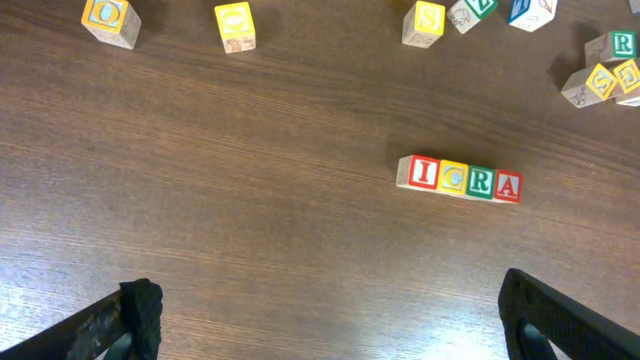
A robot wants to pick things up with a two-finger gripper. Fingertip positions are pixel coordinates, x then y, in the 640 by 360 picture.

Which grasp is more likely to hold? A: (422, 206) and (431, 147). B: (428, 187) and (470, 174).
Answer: A

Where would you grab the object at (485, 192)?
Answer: [[451, 206], [457, 157]]

